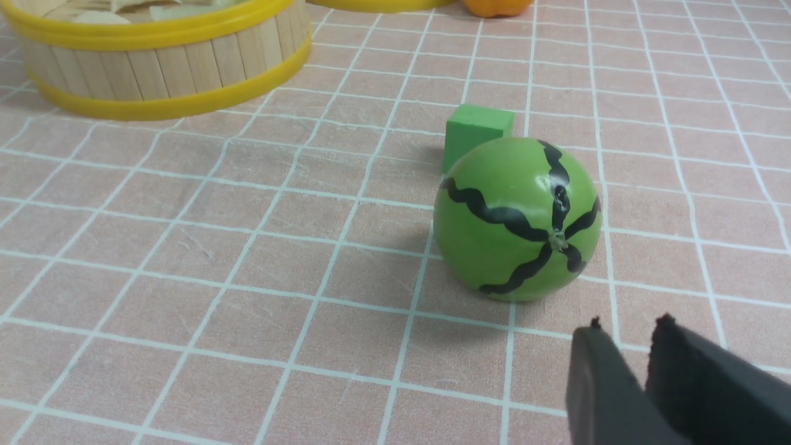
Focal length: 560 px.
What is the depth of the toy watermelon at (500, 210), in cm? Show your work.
Physical size ≈ 7.2 cm
Edges: (442, 183), (592, 254)
Apparent size = √((592 − 442)² + (254 − 183)²) = 166 px
Depth = focal length × physical size / apparent size = 560 × 7.2 / 166 = 24.3 cm
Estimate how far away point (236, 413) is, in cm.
23.8
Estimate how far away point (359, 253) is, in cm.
30.5
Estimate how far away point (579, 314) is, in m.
0.270
